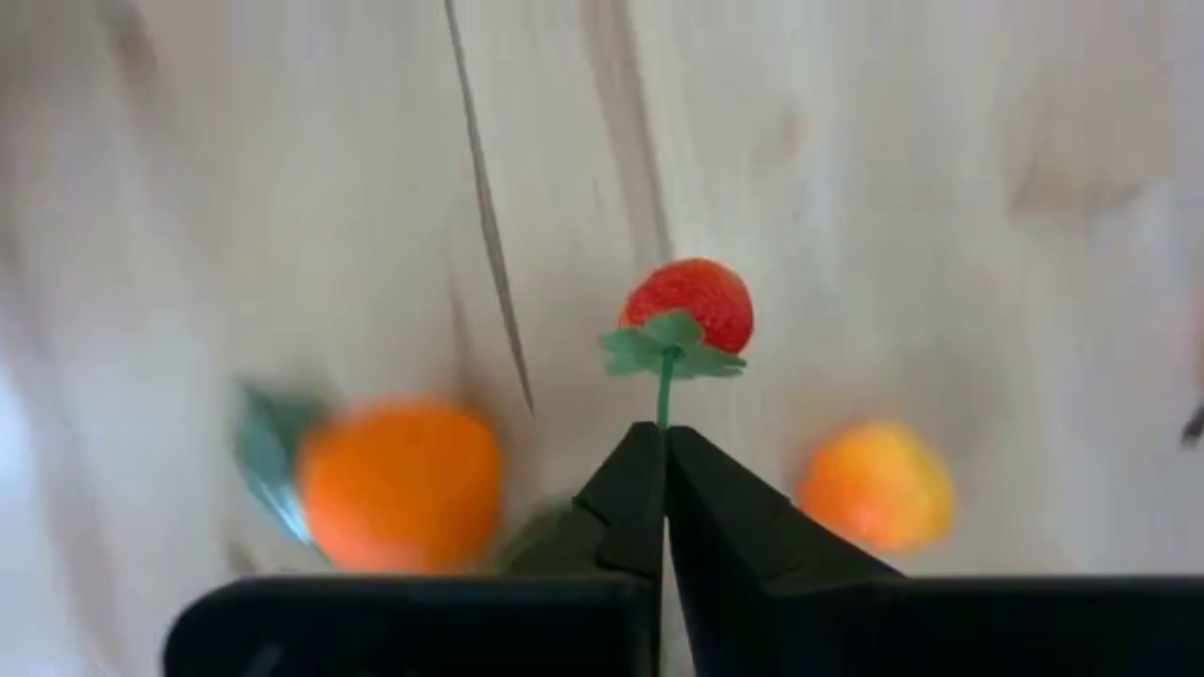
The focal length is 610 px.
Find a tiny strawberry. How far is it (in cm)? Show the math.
Pixel: (691, 284)
Edge pixels: (638, 286), (751, 314)
Size in the image = sqrt((751 - 638)^2 + (314 - 286)^2) = 116 px
Actual size: about 2.2 cm
Distance from the camera = focal length * actual size / size in the image = 610 * 2.2 / 116 = 11.6 cm
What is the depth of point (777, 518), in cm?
7.1
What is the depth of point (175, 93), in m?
0.153
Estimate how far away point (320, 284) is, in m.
0.155
